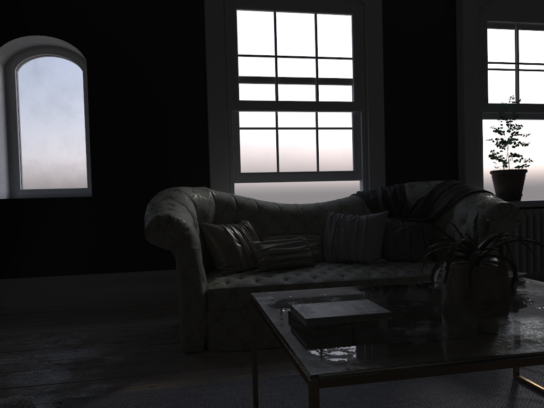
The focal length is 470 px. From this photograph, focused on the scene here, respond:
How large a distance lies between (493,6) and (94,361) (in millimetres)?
5304

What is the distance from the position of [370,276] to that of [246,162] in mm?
1956

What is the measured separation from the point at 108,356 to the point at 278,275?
1.28 metres

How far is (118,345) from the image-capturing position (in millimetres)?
3373

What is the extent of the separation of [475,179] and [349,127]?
1.52 m

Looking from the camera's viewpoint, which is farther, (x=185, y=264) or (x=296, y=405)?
(x=185, y=264)

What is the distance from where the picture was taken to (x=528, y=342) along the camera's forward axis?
1.41 m

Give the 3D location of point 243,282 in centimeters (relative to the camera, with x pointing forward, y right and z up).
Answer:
(327, -20, -48)

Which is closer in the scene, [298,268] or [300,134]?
[298,268]

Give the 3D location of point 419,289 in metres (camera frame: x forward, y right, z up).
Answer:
(2.24, 0.70, -0.36)

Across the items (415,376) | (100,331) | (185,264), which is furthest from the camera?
(100,331)

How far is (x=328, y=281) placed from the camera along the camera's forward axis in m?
3.32

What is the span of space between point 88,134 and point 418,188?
3306 mm

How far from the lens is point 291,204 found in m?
4.40

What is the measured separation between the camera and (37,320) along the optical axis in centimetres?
416

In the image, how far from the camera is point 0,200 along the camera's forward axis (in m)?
4.42

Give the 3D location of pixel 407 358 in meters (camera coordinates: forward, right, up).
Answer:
(1.31, 0.38, -0.40)

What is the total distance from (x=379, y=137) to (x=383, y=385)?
304 centimetres

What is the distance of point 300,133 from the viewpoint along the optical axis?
4.91 m

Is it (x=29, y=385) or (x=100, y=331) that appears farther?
(x=100, y=331)

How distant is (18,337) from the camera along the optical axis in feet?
11.9

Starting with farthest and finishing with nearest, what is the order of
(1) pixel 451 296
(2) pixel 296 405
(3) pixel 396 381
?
(3) pixel 396 381 → (2) pixel 296 405 → (1) pixel 451 296

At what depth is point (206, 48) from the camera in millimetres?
4596
